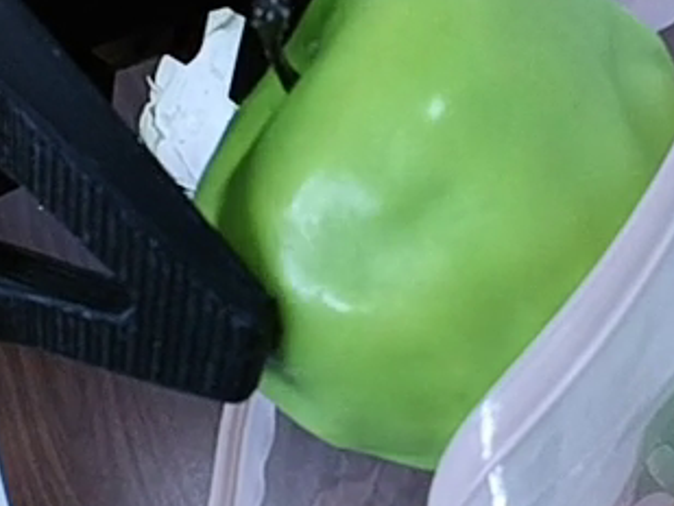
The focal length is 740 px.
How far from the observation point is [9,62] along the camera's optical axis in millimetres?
72

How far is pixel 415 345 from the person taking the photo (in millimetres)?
92

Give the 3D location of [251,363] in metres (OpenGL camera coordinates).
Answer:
(-0.009, -0.012, -0.078)

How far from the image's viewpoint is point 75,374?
0.502 m

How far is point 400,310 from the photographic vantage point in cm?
9.1

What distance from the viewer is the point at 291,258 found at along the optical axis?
0.307 feet

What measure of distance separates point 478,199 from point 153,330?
0.041 metres

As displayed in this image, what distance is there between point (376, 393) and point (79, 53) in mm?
89

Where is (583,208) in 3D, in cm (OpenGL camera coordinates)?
(3.1, 0.5, -8.9)

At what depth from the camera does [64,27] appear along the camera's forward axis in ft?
0.425

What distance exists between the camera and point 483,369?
9.2 cm

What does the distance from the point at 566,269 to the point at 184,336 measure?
0.153 feet

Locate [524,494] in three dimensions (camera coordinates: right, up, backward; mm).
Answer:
(21, -28, -80)

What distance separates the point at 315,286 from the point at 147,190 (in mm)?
27

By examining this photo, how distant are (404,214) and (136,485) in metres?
0.401

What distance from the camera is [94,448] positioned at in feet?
1.519

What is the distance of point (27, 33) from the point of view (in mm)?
75
